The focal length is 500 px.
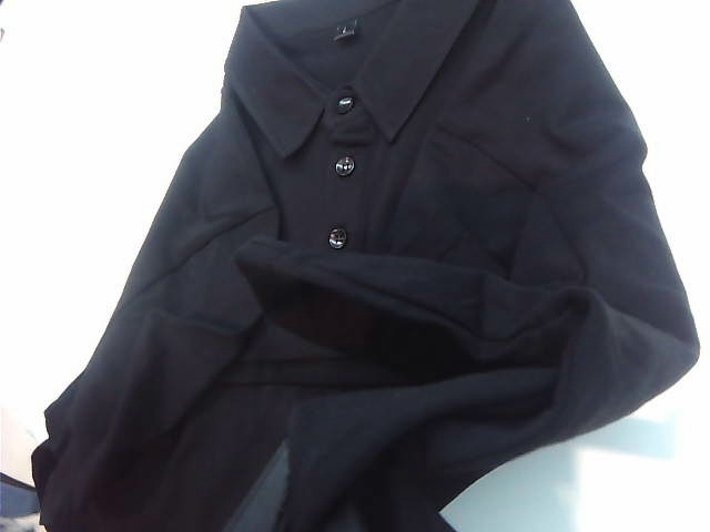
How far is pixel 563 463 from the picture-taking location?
0.725 feet

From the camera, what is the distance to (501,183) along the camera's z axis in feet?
0.815

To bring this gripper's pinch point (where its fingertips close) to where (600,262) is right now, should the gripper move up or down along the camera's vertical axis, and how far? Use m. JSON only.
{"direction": "up", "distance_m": 0.038}

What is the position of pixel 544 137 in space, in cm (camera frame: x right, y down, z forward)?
(8.7, -6.0, 24.1)

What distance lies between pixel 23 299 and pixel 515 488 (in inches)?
18.59

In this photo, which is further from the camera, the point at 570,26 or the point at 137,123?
the point at 137,123

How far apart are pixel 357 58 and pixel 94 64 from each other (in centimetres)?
33.2

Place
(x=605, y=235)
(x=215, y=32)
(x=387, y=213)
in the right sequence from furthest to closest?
(x=215, y=32)
(x=387, y=213)
(x=605, y=235)

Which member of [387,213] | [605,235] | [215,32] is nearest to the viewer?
[605,235]

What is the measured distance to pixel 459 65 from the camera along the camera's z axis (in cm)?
27.2

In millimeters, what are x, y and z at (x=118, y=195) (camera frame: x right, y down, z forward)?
(-210, -59, 438)

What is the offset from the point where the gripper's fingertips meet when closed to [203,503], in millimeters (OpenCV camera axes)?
(-78, 94, 182)

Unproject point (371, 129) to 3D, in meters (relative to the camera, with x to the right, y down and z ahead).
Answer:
(0.006, -0.079, 0.293)

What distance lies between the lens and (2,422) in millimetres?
459

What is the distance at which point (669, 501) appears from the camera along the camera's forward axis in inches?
7.83

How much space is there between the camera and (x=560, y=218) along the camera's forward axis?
227 mm

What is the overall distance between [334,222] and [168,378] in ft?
0.443

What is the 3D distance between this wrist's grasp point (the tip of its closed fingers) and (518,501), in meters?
0.168

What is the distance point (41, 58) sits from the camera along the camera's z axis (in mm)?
573

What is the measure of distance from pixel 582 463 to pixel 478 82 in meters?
0.189

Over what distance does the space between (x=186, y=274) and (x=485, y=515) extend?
0.717 feet

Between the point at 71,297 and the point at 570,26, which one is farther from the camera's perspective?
the point at 71,297

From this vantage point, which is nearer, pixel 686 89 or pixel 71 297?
pixel 686 89

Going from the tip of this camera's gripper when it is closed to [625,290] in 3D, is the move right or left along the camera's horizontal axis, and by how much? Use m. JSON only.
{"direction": "right", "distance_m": 0.114}

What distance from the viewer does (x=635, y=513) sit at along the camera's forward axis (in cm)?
20.4

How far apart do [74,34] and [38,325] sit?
1.026 ft

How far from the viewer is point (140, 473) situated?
30.2cm
